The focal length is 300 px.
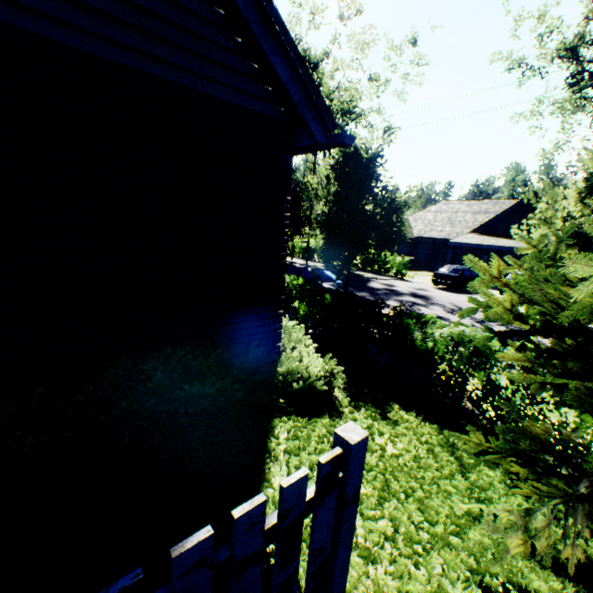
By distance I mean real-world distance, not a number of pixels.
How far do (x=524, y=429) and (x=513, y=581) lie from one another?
1534mm

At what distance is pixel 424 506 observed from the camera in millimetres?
3115

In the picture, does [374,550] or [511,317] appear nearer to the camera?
[374,550]

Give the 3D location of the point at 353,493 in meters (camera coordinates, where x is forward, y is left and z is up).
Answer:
(1.52, -0.29, -1.01)

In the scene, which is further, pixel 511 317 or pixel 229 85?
pixel 229 85

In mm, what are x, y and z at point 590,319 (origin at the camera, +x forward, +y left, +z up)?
(3055, -3031, -234)

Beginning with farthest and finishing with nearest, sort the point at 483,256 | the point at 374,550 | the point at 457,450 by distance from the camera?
the point at 483,256
the point at 457,450
the point at 374,550

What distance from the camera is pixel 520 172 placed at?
71.9 m

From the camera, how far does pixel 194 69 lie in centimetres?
326

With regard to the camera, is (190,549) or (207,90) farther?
(207,90)

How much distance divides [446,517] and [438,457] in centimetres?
146

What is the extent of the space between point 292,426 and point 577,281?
12.6 ft

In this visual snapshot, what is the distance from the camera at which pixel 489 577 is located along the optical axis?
8.02 ft

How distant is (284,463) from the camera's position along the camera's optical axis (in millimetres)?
3221

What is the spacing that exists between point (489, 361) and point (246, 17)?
6.05 metres

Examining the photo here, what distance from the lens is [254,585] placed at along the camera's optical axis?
1162 mm

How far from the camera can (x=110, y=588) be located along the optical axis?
0.80 metres

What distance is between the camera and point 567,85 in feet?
46.3

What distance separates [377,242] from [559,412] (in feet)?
25.5

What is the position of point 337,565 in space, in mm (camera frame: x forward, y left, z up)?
(1590, -221, -1443)

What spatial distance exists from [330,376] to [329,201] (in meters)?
7.96

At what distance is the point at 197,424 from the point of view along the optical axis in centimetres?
344

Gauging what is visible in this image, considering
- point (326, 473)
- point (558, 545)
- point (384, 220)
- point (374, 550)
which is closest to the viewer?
point (326, 473)
